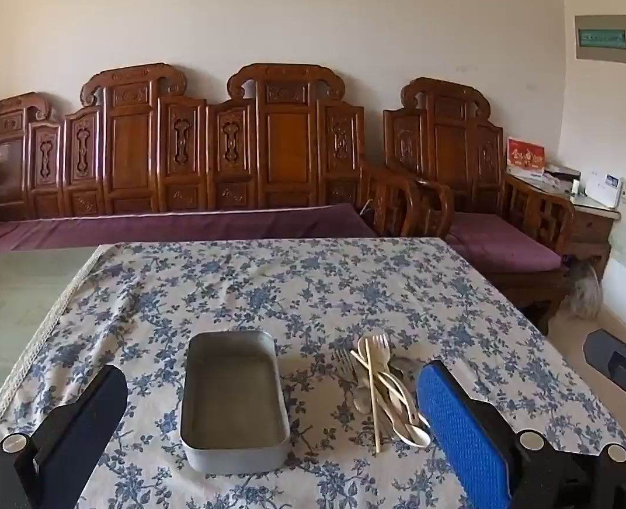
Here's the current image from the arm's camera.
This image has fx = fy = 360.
How far is the spot at x=491, y=28 from me, looking through this camera? In centimetres, please. Leave out the unit.
Answer:
150.7
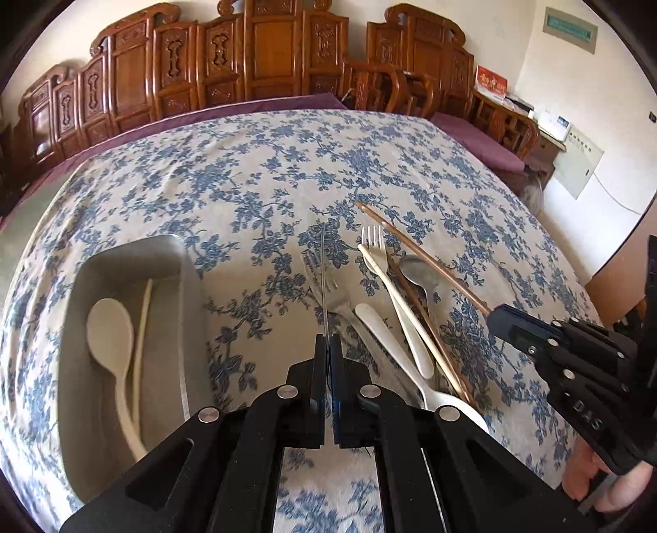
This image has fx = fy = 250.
How far is the spot at x=312, y=422 from me, looking through this camera? In centimetres, please. Leave out the unit.
Answer:
6.9
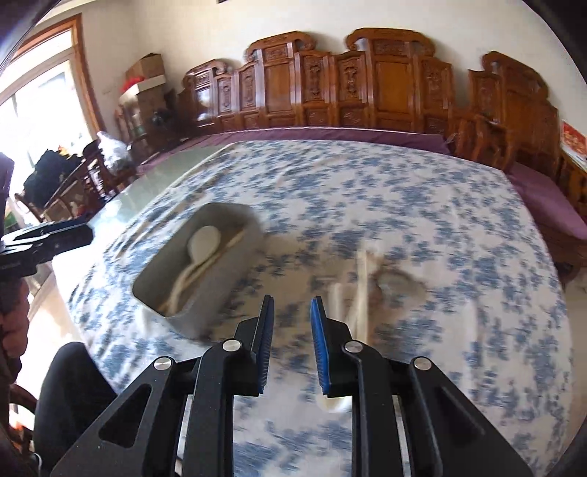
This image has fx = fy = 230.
How far is the spot at x=126, y=146 from me, looking through this camera? In centimetres, please. Leave out the unit.
Answer:
141.6
